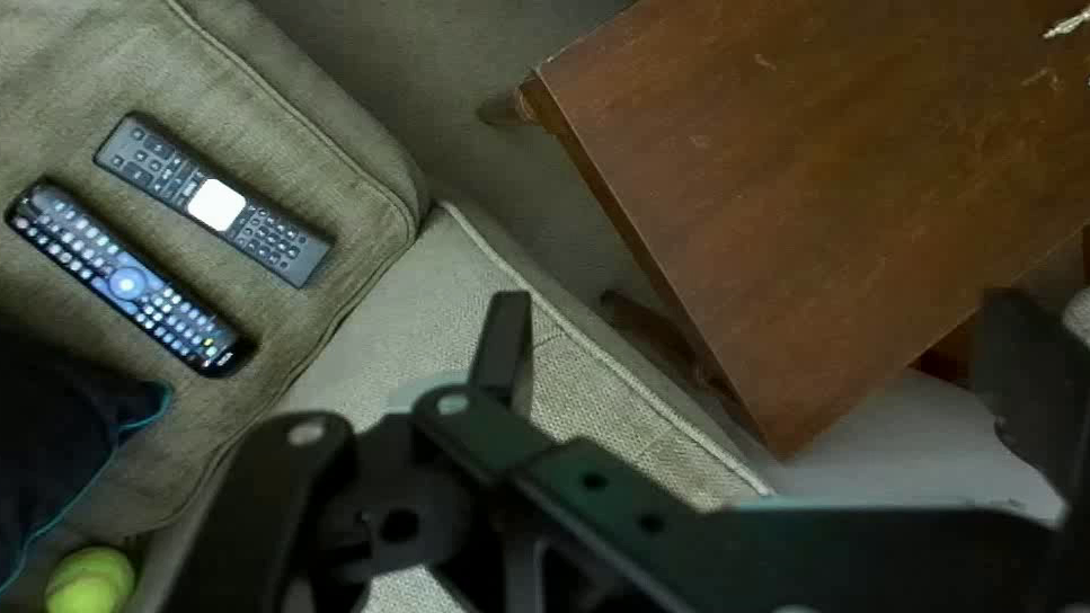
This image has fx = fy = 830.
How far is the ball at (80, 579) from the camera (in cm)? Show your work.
Actual size ≈ 6.9 cm
Edge pixels: (50, 579), (136, 579)
Size in the image = 136 - 50 = 86 px
Distance = focal length × actual size / size in the image = 830 × 6.9 / 86 = 66.6 cm
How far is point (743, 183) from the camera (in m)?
0.659
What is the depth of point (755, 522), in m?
0.089
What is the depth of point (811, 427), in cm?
69.5
